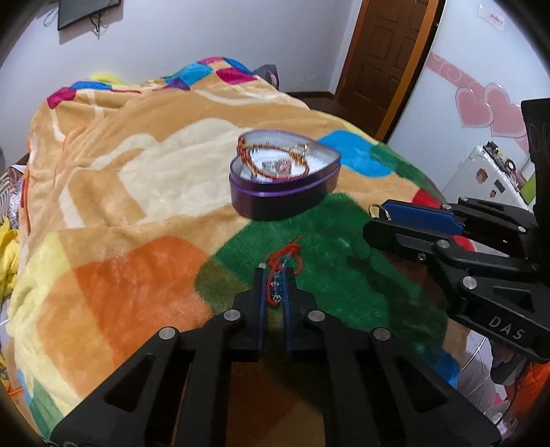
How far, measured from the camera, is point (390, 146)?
108.6 cm

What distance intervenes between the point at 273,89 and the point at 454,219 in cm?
64.6

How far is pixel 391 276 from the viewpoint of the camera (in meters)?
0.143

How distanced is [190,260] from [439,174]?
1237mm

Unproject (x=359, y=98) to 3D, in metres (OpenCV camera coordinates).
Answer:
(0.805, -1.180, 1.658)

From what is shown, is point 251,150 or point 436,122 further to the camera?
point 436,122

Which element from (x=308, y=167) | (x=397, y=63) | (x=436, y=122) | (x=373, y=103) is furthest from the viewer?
(x=373, y=103)

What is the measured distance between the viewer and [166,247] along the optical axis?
13.8 centimetres

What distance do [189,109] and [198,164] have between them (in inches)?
4.41

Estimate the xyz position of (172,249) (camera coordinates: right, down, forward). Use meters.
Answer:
(-0.074, 0.020, 0.139)

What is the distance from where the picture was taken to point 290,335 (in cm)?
7.3

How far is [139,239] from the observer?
0.436 feet

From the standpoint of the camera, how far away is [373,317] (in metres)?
0.121

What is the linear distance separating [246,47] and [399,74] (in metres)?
1.232

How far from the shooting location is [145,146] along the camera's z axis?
20.7cm

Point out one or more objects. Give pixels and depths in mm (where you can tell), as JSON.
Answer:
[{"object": "red beaded bracelet", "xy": [280, 275]}, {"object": "ring", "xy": [376, 209]}, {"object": "tin", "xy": [285, 186], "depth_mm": 147}]

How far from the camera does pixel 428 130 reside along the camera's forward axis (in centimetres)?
82.6

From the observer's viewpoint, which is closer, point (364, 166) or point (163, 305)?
point (163, 305)
